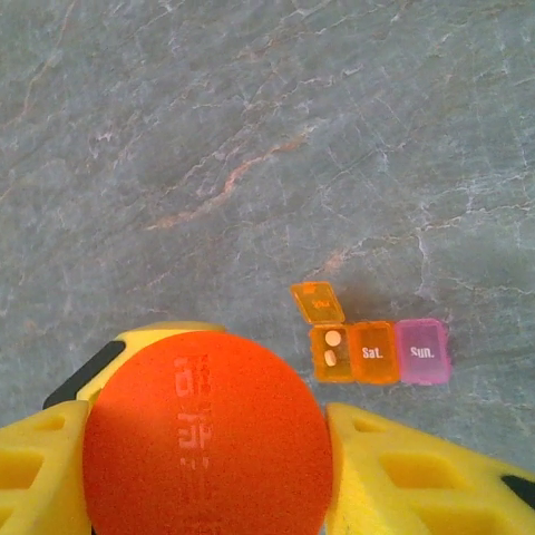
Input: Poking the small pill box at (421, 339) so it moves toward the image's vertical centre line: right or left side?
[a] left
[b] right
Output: b
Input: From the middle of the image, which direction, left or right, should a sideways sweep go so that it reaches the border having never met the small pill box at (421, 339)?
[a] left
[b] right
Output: a
